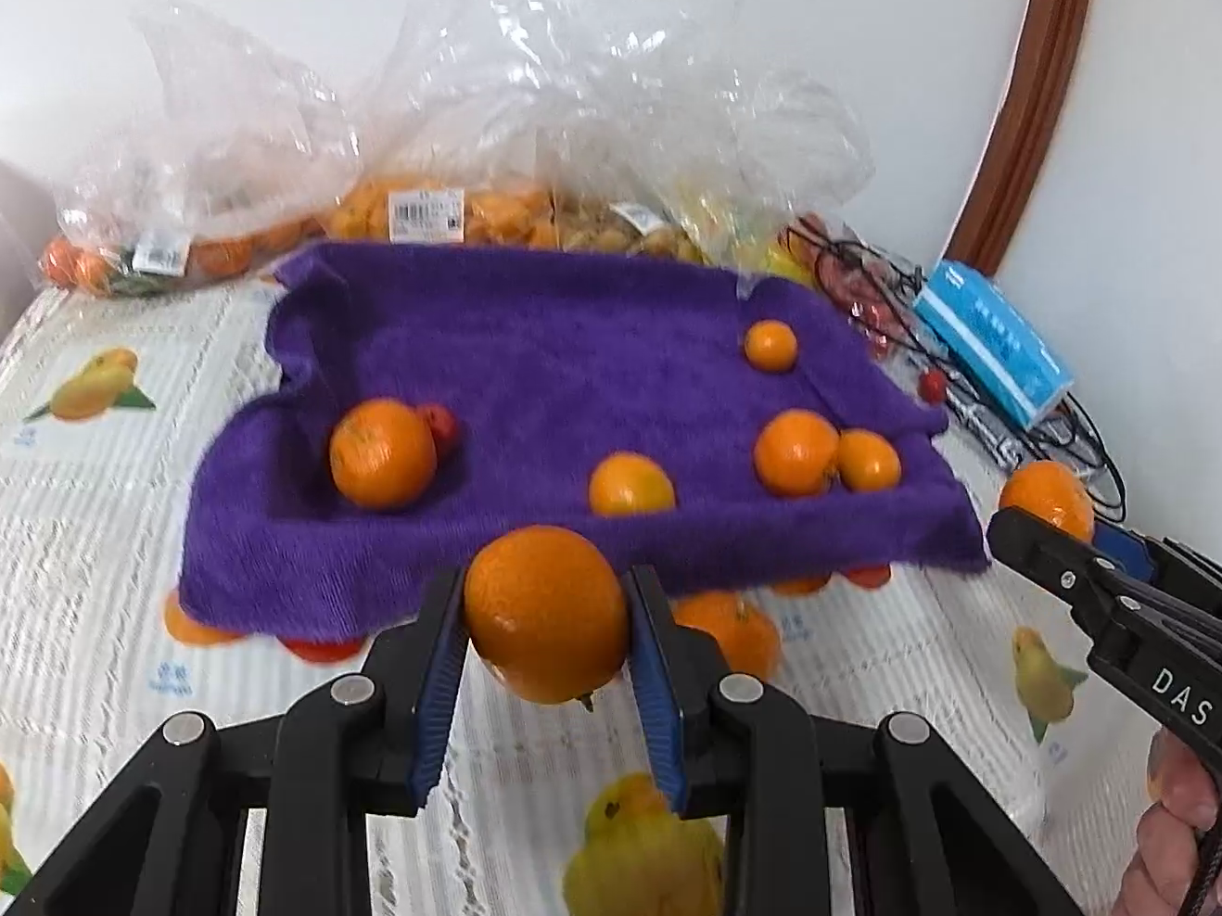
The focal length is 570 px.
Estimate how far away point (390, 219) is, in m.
0.37
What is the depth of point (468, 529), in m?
0.18
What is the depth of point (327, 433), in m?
0.22
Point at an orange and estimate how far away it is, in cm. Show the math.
Pixel: (544, 604)
Opposite edges: (471, 638), (621, 592)
Size in the image = √((621 − 471)² + (638 − 592)²) = 157 px
True size ≈ 2.9 cm
Distance from the camera = focal length × true size ÷ size in the image = 570 × 2.9 ÷ 157 = 10.5 cm
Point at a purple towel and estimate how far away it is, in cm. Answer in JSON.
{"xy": [560, 361], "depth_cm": 31.1}
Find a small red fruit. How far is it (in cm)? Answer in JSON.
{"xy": [931, 386], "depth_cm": 36.3}
